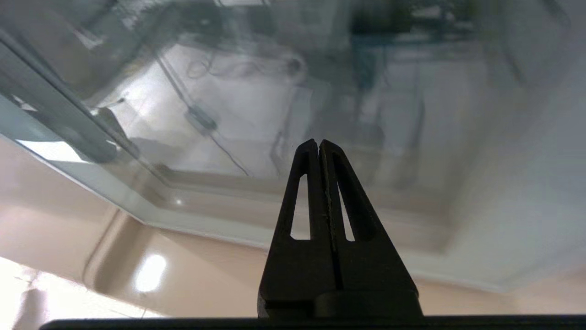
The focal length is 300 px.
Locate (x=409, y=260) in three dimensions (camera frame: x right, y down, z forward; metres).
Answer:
(0.108, 0.091, 0.280)

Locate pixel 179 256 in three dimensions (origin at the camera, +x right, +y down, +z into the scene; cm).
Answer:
(-13.7, 11.0, 35.0)

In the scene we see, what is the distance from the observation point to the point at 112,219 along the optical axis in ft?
1.190

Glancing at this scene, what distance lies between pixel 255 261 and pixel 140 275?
0.461ft

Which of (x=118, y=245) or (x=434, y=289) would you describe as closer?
(x=434, y=289)

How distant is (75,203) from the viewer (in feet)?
1.402

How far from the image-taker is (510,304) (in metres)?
0.264

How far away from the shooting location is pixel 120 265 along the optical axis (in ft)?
1.161

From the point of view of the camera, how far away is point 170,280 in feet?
1.106

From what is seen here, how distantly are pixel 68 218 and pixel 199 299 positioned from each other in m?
0.247

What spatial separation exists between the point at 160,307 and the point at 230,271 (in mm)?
85

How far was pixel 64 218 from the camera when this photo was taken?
41.6cm

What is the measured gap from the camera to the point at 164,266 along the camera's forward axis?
13.68 inches

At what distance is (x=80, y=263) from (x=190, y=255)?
14.9 cm

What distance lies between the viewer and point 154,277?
342 mm

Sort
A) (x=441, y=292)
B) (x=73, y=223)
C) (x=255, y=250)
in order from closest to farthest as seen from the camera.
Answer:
(x=441, y=292) → (x=255, y=250) → (x=73, y=223)

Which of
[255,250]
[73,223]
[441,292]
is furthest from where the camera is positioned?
[73,223]

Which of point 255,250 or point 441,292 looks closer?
point 441,292

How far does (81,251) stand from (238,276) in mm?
221

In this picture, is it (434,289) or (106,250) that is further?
(106,250)

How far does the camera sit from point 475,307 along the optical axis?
10.52 inches

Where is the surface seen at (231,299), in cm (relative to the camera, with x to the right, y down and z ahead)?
(-6.7, 14.3, 31.2)

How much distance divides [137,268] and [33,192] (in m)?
0.257
